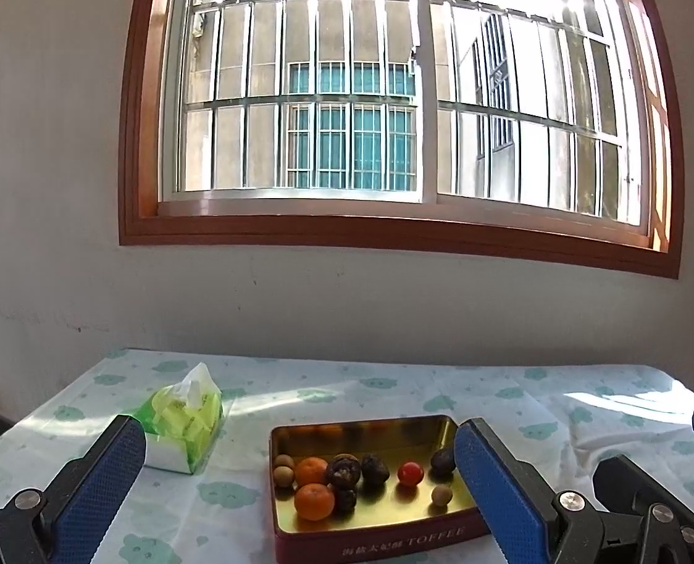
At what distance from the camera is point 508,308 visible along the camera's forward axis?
83.6 cm

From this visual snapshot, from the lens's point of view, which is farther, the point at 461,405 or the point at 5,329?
the point at 5,329

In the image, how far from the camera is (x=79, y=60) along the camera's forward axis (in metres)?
0.76

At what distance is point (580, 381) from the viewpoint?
68.2cm

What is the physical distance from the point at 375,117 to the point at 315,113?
168 millimetres

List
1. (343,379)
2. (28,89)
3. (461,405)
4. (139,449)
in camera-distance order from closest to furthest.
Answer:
(139,449) < (461,405) < (343,379) < (28,89)

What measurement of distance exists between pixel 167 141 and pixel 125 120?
156 millimetres

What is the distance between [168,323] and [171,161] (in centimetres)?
44.8

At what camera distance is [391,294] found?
84.4cm

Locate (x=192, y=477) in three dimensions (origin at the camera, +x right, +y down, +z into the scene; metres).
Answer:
(-0.176, 0.229, 0.375)

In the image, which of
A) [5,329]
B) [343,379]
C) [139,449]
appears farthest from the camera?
[5,329]

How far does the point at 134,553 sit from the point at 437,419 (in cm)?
39.4

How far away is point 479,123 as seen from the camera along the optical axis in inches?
38.48

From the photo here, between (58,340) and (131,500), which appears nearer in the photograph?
(131,500)

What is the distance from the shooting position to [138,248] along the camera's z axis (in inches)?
33.54

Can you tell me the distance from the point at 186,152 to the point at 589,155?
1222mm

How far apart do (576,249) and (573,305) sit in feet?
0.45

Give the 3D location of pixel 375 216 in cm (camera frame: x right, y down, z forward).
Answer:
(6.3, -14.0, 80.8)

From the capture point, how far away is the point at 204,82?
97.0 cm

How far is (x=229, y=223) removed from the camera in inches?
32.40

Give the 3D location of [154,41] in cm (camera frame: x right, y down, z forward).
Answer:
(-48.9, -66.8, 78.0)

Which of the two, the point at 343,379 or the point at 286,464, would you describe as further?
the point at 343,379

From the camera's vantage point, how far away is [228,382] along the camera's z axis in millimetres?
629
